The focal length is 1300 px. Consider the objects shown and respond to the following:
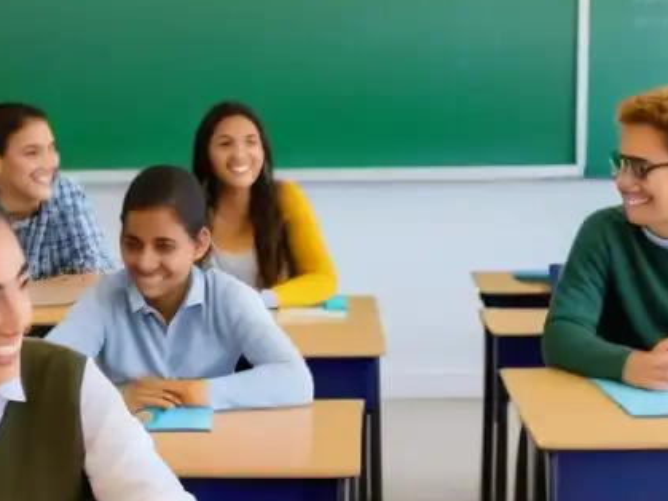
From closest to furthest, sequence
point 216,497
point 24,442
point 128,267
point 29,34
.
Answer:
point 24,442
point 216,497
point 128,267
point 29,34

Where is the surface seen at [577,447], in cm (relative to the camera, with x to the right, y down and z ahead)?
(39, 31, 205)

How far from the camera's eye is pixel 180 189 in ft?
7.99

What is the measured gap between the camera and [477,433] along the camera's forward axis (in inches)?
185

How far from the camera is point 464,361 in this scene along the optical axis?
5.30 meters

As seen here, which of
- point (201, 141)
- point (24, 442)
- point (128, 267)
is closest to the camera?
point (24, 442)

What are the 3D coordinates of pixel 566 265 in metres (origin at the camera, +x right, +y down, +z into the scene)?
(0.49, 0.03, 2.73)

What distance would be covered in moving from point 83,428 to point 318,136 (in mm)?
3606

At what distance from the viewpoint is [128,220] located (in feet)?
8.14

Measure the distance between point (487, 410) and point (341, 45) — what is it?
181cm

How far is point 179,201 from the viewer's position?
2430mm

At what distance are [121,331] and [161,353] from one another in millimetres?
89

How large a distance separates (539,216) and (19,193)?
2125 mm

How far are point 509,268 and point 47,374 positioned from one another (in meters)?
3.79

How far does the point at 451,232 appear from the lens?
5.19 meters

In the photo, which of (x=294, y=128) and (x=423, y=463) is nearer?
(x=423, y=463)

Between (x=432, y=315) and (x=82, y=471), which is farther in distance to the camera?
(x=432, y=315)

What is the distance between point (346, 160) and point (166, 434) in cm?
309

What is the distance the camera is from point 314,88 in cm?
510

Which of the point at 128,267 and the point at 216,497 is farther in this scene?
the point at 128,267

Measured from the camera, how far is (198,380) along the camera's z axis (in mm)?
2368

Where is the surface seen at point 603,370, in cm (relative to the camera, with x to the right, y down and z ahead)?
(52, 23, 248)

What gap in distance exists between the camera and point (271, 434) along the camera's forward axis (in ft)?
7.06
